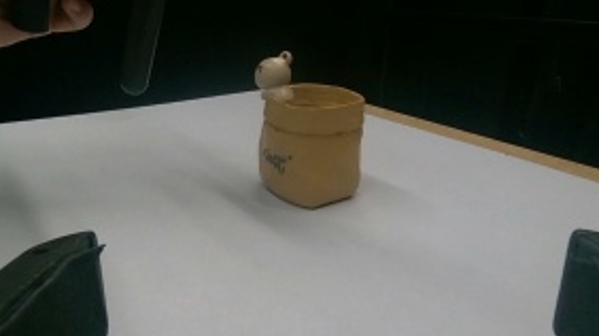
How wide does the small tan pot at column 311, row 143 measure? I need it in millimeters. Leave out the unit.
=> 74
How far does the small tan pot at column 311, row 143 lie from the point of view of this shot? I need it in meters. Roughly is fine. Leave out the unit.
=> 0.32
